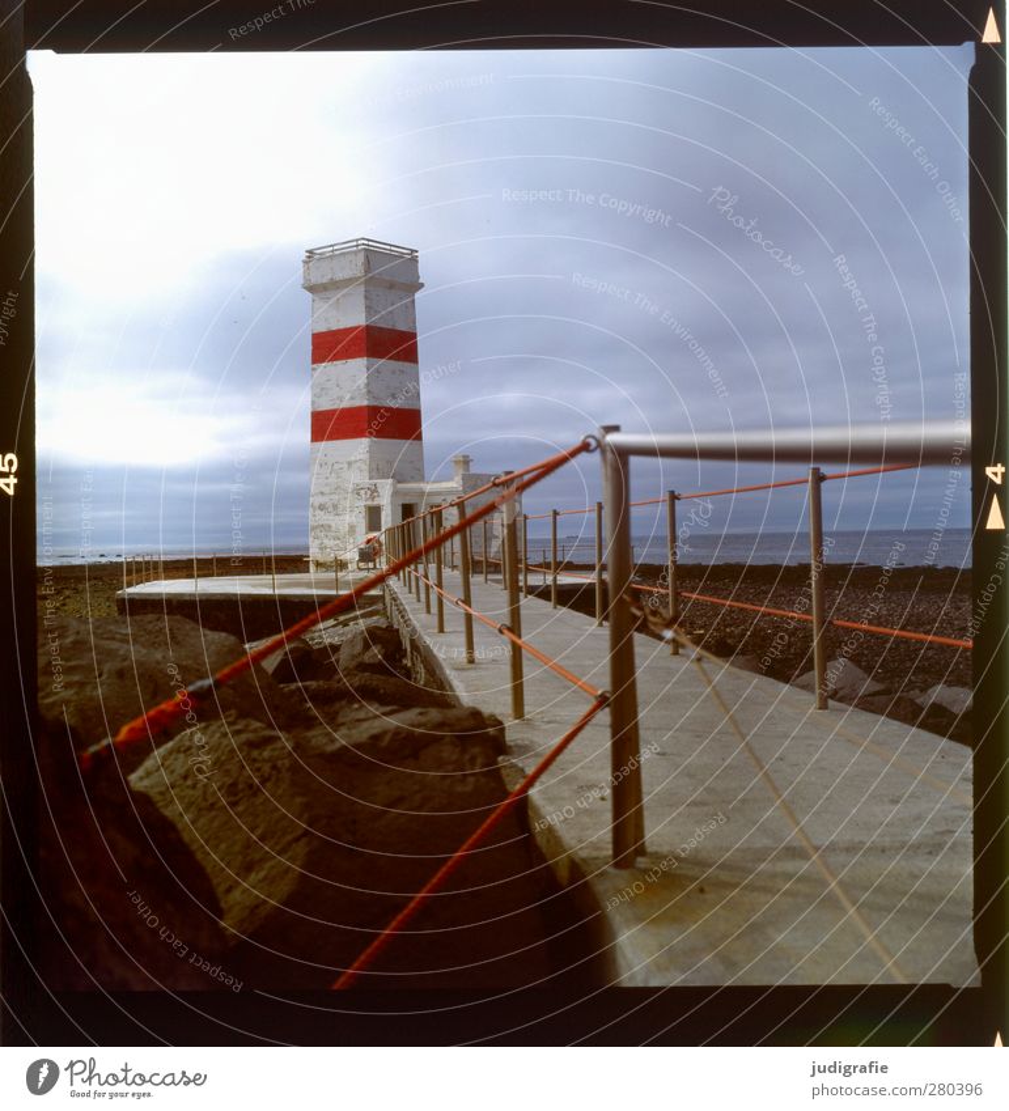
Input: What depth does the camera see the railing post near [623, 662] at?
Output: 2.22 m
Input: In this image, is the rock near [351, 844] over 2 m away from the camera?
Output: yes
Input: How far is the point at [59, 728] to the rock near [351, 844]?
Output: 0.79 m
